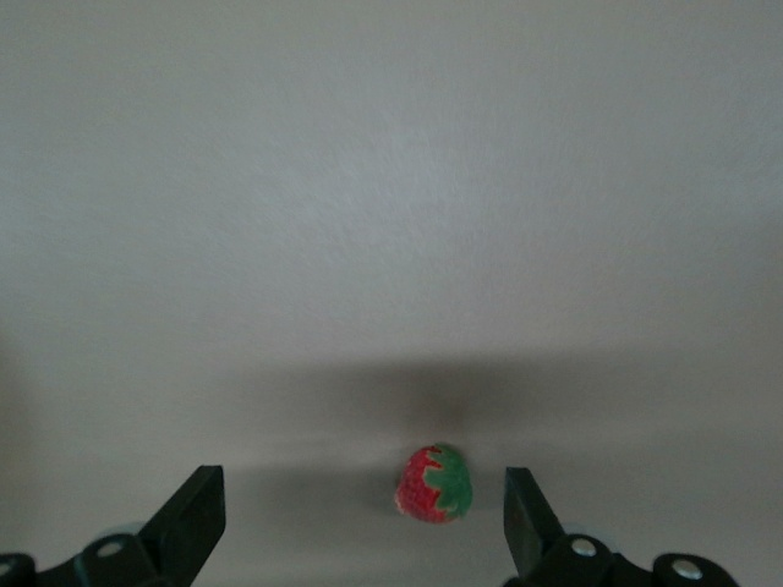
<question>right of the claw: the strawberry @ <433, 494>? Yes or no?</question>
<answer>Yes</answer>
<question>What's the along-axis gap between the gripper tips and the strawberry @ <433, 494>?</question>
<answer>23 millimeters more.</answer>
